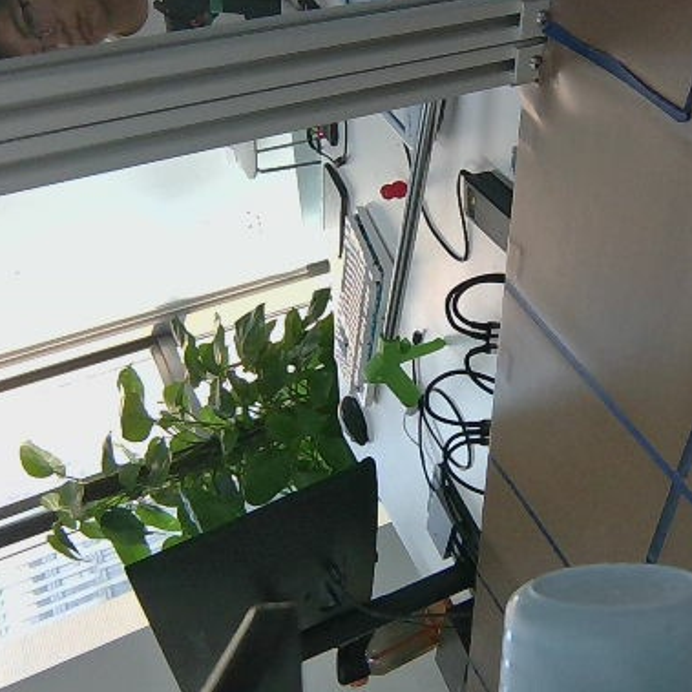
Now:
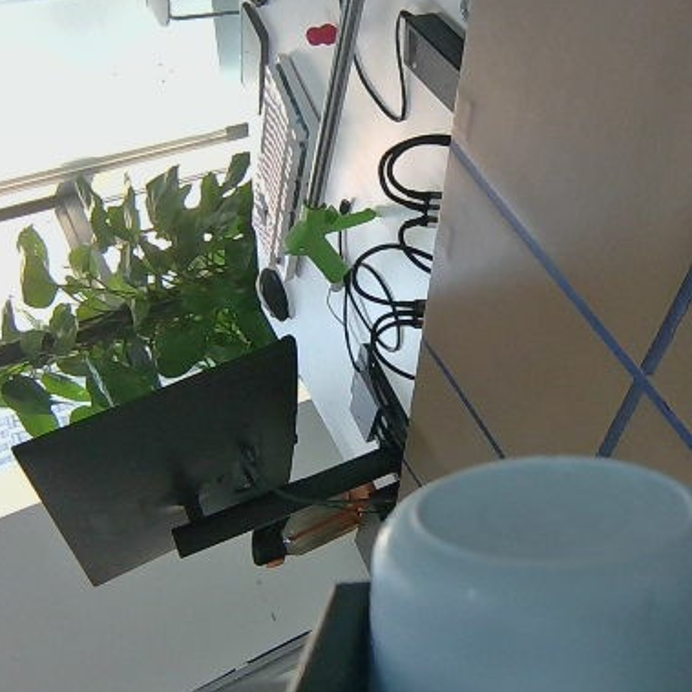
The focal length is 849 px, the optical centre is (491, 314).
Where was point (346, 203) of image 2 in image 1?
[418, 334]
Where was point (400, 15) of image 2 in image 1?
[460, 174]
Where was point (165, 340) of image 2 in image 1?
[251, 469]
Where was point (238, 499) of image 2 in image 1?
[324, 616]
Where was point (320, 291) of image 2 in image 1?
[396, 415]
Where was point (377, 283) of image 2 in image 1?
[447, 406]
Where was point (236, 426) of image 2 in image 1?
[322, 544]
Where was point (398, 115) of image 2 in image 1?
[462, 257]
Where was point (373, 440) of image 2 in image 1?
[449, 557]
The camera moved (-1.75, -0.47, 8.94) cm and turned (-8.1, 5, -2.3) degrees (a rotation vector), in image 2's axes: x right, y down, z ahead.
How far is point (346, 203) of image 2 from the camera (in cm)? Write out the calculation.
Match in image 1: (418, 334)
Lens distortion: small
Without the rotation = (418, 334) rotated by (8.1, -5, 2.3) degrees = (343, 208)
Shift in y = 208 - 203 = 5 px, too small to triangulate
Estimated depth ≈ 108.6 cm
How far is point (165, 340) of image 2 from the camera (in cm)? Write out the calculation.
Match in image 1: (251, 469)
Lens distortion: small
Without the rotation = (251, 469) rotated by (8.1, -5, 2.3) degrees = (169, 339)
Shift in x = 169 - 165 = 4 px, too small to triangulate
Estimated depth ≈ 291.4 cm
